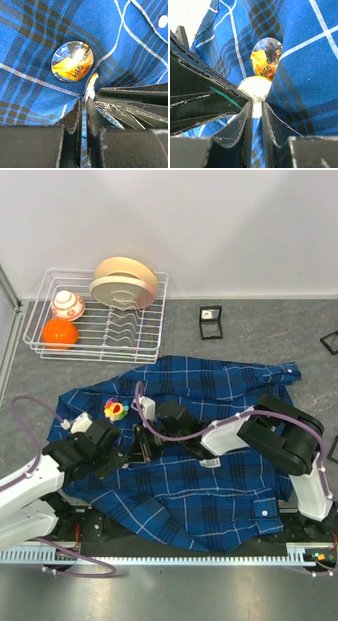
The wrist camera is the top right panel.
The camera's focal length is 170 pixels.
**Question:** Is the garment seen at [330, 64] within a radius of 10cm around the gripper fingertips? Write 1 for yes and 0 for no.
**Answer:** 1

